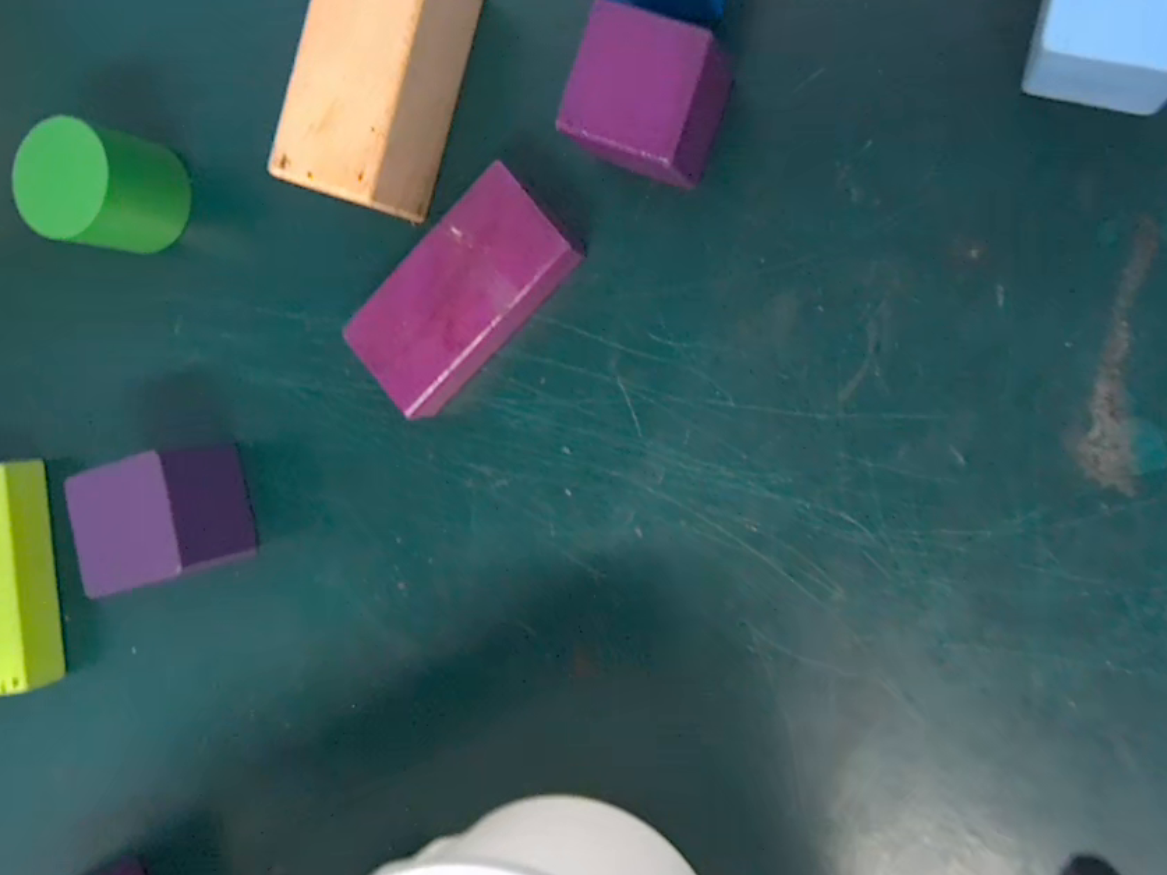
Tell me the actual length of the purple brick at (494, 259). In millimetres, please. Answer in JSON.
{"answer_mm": 57}
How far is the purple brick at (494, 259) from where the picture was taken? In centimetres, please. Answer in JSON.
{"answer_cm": 22.8}
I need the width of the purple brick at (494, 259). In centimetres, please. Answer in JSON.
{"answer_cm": 3.1}
